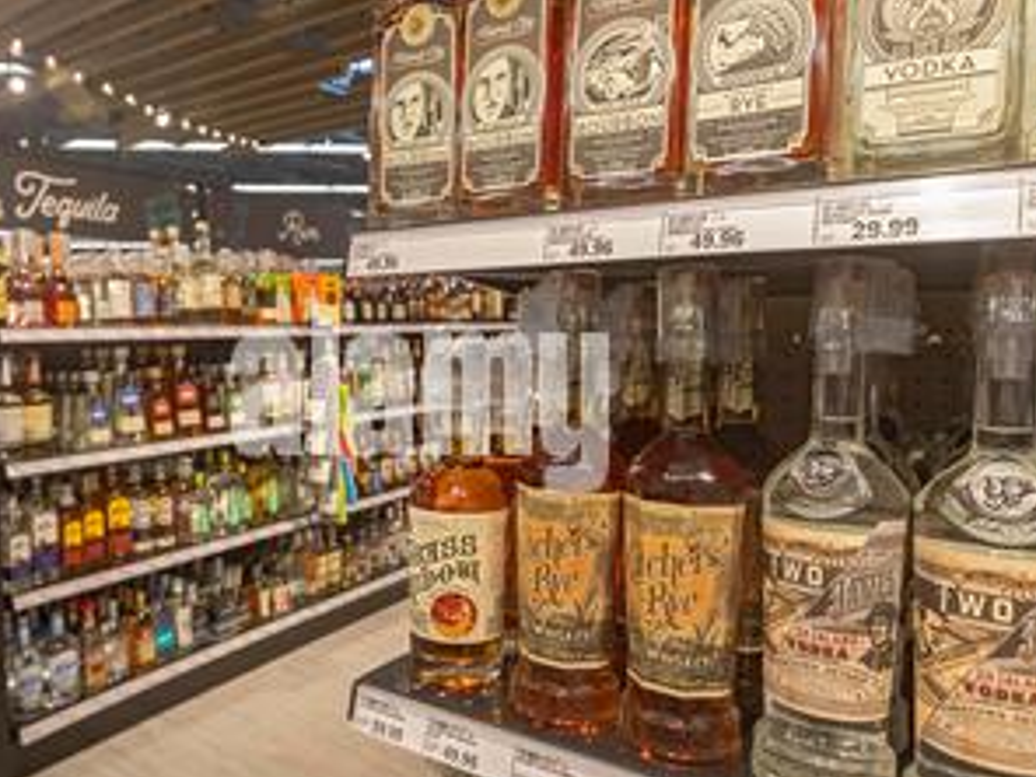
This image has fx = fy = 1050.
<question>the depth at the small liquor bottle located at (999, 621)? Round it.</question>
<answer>0.52 m</answer>
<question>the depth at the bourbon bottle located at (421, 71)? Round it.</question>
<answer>0.71 m</answer>
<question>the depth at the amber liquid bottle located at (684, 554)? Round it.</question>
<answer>0.61 m</answer>
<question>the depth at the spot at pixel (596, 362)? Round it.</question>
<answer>0.70 m</answer>
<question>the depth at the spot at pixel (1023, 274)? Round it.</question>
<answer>0.51 m</answer>
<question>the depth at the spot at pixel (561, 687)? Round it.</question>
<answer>0.68 m</answer>
